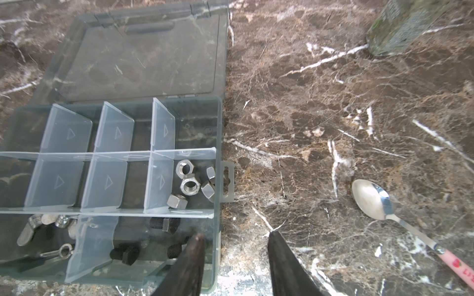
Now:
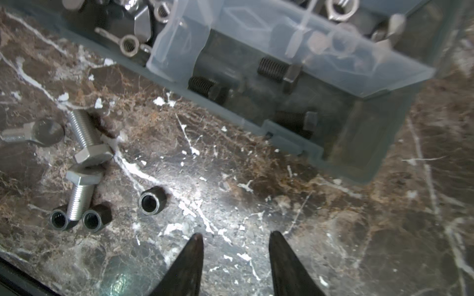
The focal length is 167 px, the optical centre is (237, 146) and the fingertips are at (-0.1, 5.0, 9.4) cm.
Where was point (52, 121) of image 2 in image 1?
out of view
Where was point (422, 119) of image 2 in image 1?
[261, 204]
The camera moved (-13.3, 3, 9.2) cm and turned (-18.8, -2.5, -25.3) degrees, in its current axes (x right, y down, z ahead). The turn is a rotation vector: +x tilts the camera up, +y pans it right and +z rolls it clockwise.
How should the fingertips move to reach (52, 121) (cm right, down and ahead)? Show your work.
Same point in image 1: out of view, so can't triangulate
Depth by eye ≈ 16.1 cm
Right of the camera = (x - centre x) * depth / focal length = (52 - 237) * 16.1 / 167 = -17.8 cm
Down from the camera = (y - centre y) * depth / focal length = (121 - 146) * 16.1 / 167 = -2.4 cm
Offset = (right, down, depth) - fingertips = (-17.8, -2.4, 16.1) - (-0.1, 5.0, 9.4) = (-17.7, -7.4, 6.7) cm
Between the fingers? no
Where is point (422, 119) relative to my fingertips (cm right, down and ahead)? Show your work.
Same point in image 1: (261, 204)
Lens distortion: small
Corrected for the turn = (261, 204) rotated by (18.8, 2.5, 25.3) degrees = (253, 155)
Shift in x = 253 - 422 = -169 px
Pixels from centre = 253 - 237 = 16 px
Depth = (focal length * move right - pixels from centre * move ahead) / shift = (167 * (-13.3) - 16 * 9.2) / (-169) = (-2221.1 - 147.2) / (-169) = -2368.3 / (-169) = 14.0 cm
Right of the camera ≈ 15.6 cm
Down from the camera ≈ -2.1 cm
Offset = (right, down, depth) - fingertips = (15.6, -2.1, 14.0) - (-0.1, 5.0, 9.4) = (15.7, -7.1, 4.6) cm
Between the fingers? no
